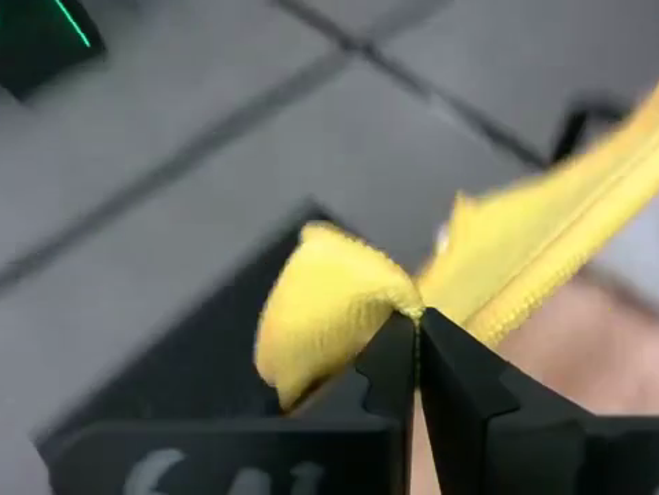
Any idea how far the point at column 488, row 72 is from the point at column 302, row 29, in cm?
about 95.9 centimetres
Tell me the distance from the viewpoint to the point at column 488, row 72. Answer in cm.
about 185.0 centimetres
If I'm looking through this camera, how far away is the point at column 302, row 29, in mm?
about 2240 millimetres
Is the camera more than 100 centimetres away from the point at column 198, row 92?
yes
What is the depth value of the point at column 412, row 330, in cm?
about 9.0 centimetres
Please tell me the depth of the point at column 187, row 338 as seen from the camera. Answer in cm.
about 77.5 centimetres
